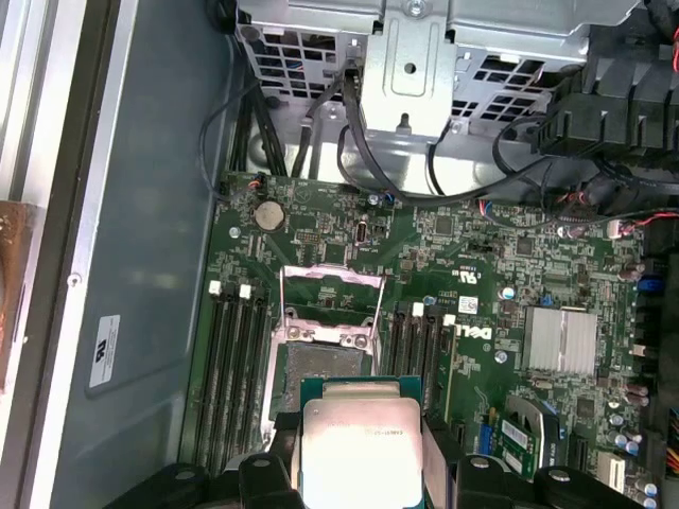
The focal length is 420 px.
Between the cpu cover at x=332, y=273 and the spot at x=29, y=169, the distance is 25cm.
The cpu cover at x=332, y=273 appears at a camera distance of 29cm.
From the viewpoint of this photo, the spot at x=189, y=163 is 25cm away.
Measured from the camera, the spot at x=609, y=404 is 29cm away.
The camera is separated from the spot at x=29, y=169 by 33cm.
